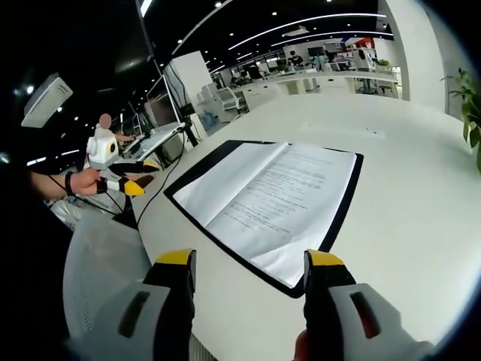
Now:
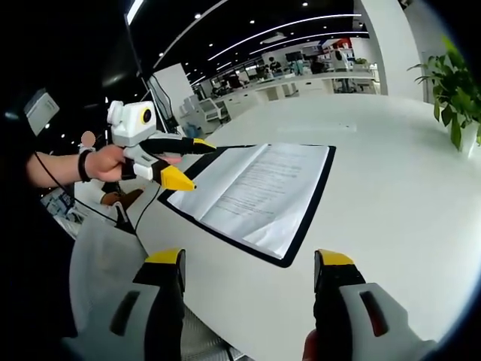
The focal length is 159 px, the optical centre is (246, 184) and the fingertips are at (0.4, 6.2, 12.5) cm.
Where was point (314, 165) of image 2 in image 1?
[340, 175]
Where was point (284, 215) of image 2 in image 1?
[302, 236]
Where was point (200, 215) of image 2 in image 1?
[206, 220]
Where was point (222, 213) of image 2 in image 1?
[231, 223]
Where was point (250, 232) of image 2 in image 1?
[261, 252]
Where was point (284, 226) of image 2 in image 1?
[301, 250]
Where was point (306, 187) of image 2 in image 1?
[330, 201]
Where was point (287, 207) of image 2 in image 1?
[306, 226]
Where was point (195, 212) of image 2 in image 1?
[201, 216]
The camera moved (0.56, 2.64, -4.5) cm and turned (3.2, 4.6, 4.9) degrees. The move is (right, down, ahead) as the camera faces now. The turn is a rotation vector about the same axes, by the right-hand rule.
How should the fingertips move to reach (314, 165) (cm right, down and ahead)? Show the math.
Match in image 1: (340, 175)
Lens distortion: noticeable, but triangulation still works here
With the camera's turn undone = (340, 175) rotated by (-3.2, -4.6, -4.9) degrees = (323, 177)
Disparity in y = 177 − 165 = 12 px
Pixels from centre = 177 − 184 = -7 px
Depth = (focal length × move down − pixels from centre × move ahead) ÷ disparity = (159 × 2.64 − (-7) × (-4.5)) ÷ 12 = (419.76 − 31.5) ÷ 12 = 388.26 ÷ 12 = 32.4 cm
Right of the camera ≈ 14.8 cm
Down from the camera ≈ -4.0 cm
From the fingertips = (right, down, depth) − fingertips = (14.8, -4.0, 32.4) − (0.4, 6.2, 12.5) = (14.4, -10.2, 19.9) cm
Between the fingers? no
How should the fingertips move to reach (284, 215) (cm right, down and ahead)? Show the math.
Match in image 1: (302, 236)
Lens distortion: too large to triangulate
Depth ≈ 24.3 cm
Right of the camera ≈ 6.0 cm
Down from the camera ≈ 5.0 cm
From the fingertips = (right, down, depth) − fingertips = (6.0, 5.0, 24.3) − (0.4, 6.2, 12.5) = (5.6, -1.2, 11.8) cm
Between the fingers? no
